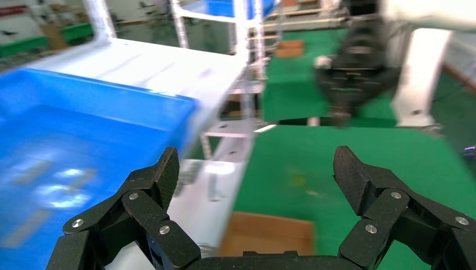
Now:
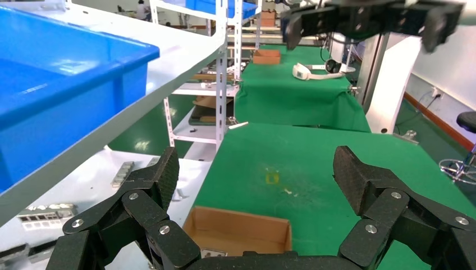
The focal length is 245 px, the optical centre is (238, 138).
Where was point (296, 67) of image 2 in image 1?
[317, 61]
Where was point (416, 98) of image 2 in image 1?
[458, 67]
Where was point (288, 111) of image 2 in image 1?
[313, 104]
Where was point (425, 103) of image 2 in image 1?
[469, 73]
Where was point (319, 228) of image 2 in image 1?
[340, 226]
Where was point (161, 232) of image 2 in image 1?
on the gripper
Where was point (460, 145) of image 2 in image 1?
out of view
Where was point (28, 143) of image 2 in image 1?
hidden
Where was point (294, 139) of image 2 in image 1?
[318, 140]
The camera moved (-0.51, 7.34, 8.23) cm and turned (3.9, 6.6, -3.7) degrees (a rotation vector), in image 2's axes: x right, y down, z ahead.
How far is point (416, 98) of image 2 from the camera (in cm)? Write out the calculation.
Match in image 1: (458, 67)
Lens distortion: small
Corrected for the turn = (458, 67) rotated by (-3.9, -6.6, 3.7) degrees = (412, 102)
Disparity in x = 412 − 416 = -4 px, too small to triangulate
Depth by eye ≈ 299.3 cm
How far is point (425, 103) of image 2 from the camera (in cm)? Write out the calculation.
Match in image 1: (469, 73)
Lens distortion: small
Corrected for the turn = (469, 73) rotated by (-3.9, -6.6, 3.7) degrees = (421, 108)
Disparity in y = 108 − 103 = 5 px, too small to triangulate
Depth by eye ≈ 282.1 cm
